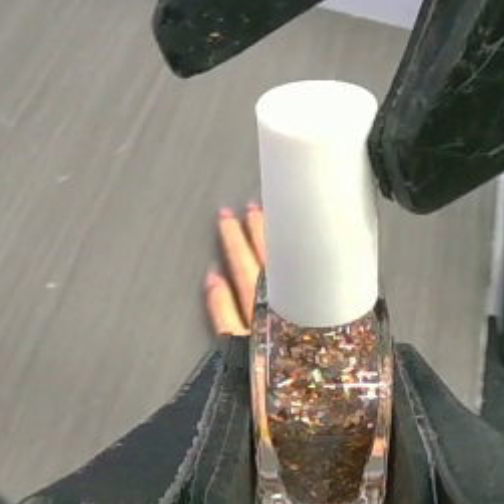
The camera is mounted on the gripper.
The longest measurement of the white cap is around 3.3 cm.
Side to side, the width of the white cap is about 1.4 cm.
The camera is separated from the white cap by 9.4 cm.
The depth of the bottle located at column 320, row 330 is 11.0 cm.
